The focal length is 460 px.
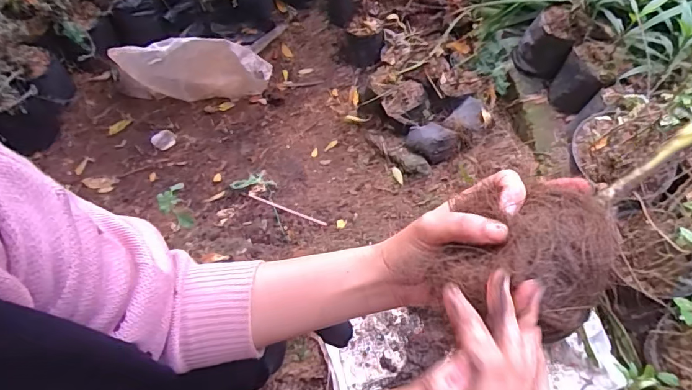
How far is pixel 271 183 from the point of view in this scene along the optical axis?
3.942 feet

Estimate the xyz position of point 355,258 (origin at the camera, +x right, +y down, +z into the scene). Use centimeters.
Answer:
(0.7, 4.7, 34.0)

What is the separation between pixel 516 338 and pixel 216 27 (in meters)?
1.457

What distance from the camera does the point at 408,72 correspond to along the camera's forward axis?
1.246 meters

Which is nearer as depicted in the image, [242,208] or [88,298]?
[88,298]

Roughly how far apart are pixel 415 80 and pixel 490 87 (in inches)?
7.67

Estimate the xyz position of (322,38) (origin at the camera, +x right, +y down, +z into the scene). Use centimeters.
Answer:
(-7.9, -51.3, 150.5)

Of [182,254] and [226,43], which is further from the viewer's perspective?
[226,43]

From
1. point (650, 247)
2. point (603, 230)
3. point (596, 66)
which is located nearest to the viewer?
point (603, 230)

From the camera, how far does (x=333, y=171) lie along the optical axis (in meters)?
1.261

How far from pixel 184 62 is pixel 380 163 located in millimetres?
615

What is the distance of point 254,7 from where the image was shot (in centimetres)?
145.3

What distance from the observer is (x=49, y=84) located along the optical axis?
1260mm

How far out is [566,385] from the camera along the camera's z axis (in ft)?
2.696

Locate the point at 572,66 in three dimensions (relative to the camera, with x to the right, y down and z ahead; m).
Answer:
(0.518, -0.293, 1.046)

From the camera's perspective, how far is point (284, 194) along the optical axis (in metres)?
1.211

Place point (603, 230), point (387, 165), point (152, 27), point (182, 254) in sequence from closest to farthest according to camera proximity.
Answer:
point (603, 230) < point (182, 254) < point (387, 165) < point (152, 27)

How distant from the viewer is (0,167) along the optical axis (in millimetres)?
230

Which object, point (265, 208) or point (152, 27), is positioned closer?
point (265, 208)

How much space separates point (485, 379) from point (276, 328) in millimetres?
196

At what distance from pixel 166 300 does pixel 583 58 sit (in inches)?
41.28

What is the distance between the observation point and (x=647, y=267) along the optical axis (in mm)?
779

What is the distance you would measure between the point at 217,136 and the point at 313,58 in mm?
405
